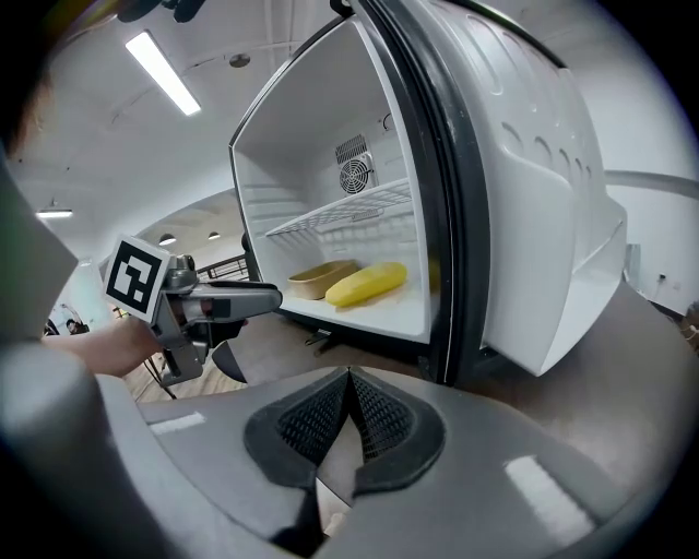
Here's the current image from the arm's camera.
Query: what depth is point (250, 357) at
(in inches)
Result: 11.2in.
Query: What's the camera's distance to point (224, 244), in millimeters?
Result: 3235mm.
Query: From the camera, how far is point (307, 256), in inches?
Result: 18.8in.
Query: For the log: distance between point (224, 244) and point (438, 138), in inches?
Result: 173.1in.
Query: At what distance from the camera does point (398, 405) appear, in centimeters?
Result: 6.6cm.
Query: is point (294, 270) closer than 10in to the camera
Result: No.
